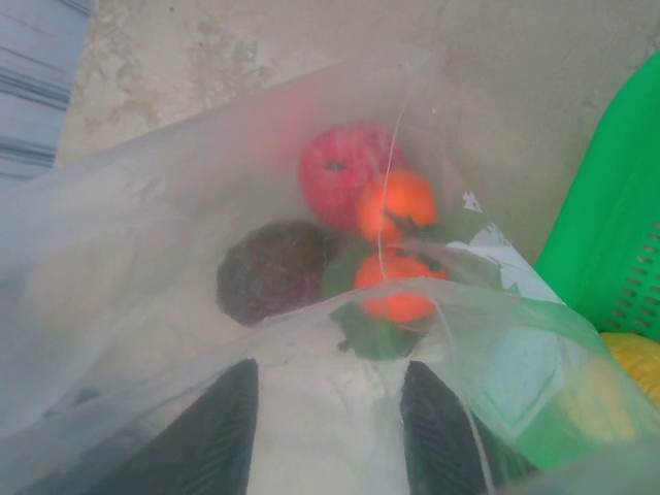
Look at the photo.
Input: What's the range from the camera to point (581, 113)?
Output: 9.5 inches
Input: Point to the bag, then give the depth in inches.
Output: (155, 228), 14.7 inches
